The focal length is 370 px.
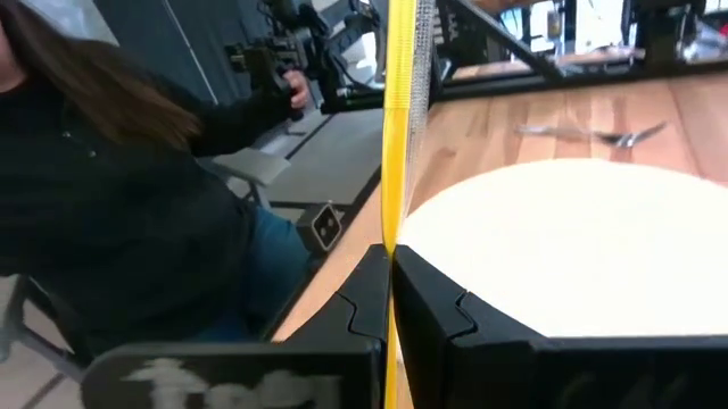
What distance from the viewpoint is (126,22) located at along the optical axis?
1.995 metres

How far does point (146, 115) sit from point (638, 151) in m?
0.725

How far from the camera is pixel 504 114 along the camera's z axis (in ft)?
2.016

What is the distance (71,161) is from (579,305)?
662mm

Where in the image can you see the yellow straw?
(396, 216)

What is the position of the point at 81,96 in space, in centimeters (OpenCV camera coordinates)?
(-42.9, -16.3, 56.0)

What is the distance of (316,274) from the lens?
425mm

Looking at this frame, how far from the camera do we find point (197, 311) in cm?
63.2

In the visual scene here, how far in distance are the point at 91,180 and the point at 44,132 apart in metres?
0.091

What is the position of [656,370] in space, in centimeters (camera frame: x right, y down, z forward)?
(2.8, 1.6, 3.5)

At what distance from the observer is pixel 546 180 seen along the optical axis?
1.454 feet

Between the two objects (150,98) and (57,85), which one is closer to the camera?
(57,85)

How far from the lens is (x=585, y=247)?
0.346 m

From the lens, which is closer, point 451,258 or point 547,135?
point 451,258

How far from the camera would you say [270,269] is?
71.8cm

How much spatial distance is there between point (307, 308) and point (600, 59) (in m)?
0.633

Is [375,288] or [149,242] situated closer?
[375,288]

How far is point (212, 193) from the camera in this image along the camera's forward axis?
0.684m
